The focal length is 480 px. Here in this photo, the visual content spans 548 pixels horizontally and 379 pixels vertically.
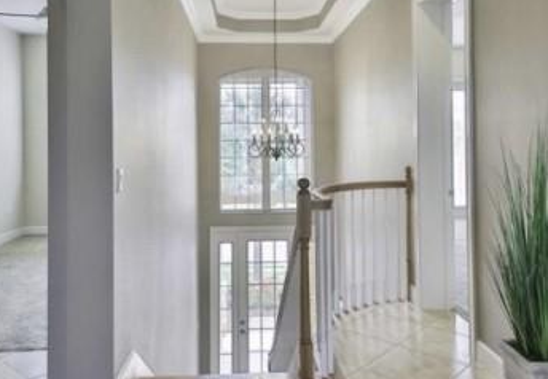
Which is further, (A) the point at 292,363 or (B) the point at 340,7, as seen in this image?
(B) the point at 340,7

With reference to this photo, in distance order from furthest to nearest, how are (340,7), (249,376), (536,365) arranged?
1. (340,7)
2. (249,376)
3. (536,365)

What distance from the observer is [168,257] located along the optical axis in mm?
4304

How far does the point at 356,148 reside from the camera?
5.95m

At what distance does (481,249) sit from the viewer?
9.46 ft

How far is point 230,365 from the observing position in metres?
7.56

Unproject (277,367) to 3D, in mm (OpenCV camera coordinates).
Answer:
(29, 1536, 4397)

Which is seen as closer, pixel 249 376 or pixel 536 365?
pixel 536 365

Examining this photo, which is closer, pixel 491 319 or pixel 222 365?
pixel 491 319

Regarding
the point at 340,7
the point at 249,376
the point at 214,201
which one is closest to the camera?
the point at 249,376

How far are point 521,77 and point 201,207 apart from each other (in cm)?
561

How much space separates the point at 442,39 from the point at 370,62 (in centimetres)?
150

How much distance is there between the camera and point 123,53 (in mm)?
2537

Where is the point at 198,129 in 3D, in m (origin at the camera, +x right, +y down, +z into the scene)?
(-1.16, -0.92, 7.21)

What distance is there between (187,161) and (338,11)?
270cm

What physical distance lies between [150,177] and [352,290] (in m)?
1.88

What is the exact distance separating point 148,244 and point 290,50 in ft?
15.6

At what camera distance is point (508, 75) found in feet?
8.25

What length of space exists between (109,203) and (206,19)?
4.59 meters

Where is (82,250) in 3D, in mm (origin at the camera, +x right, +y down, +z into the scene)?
(-894, 278, 2248)

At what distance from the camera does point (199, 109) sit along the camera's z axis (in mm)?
7216

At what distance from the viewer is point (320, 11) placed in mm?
6460

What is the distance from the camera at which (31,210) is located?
7541 mm
